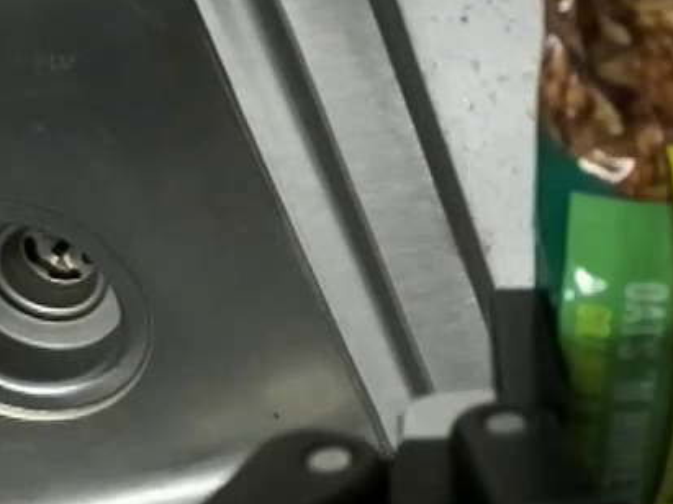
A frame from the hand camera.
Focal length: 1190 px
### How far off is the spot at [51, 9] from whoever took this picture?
About 18.1 inches

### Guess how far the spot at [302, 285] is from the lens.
About 20.5 inches

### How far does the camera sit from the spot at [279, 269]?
About 20.4 inches

